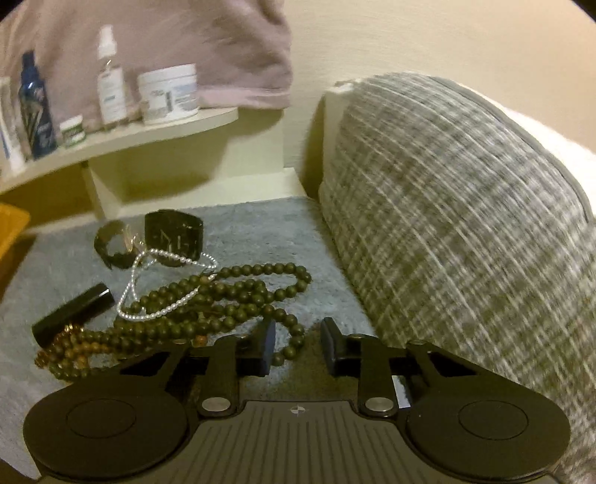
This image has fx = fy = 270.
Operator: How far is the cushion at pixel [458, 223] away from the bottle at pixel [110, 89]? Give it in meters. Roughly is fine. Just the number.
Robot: 0.34
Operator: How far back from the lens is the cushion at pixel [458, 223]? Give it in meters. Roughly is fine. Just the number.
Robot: 0.13
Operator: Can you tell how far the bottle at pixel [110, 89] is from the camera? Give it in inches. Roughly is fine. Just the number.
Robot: 8
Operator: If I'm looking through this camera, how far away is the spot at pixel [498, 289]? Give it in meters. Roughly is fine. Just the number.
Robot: 0.10
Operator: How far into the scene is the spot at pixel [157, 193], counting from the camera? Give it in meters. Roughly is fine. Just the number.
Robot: 0.34
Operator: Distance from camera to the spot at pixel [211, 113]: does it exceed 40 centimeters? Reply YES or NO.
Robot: NO
